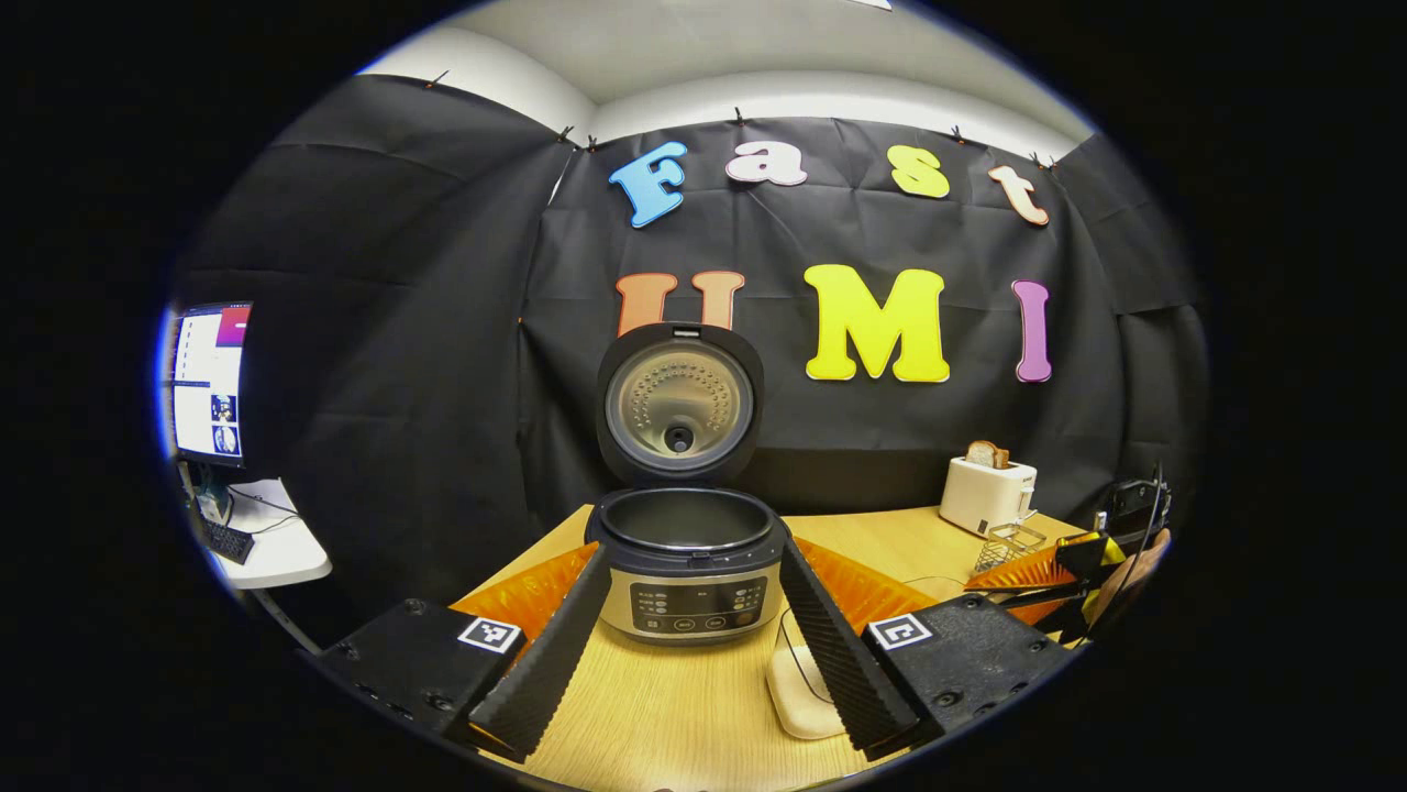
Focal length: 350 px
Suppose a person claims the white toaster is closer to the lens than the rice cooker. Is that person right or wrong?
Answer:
wrong
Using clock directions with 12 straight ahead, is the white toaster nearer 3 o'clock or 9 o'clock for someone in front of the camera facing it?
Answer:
9 o'clock
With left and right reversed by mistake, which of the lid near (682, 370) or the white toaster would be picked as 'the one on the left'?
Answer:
the white toaster
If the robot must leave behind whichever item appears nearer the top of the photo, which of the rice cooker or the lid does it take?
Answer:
the rice cooker
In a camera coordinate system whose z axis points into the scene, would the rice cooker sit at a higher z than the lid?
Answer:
no
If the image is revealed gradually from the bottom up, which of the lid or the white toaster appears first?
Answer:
the white toaster
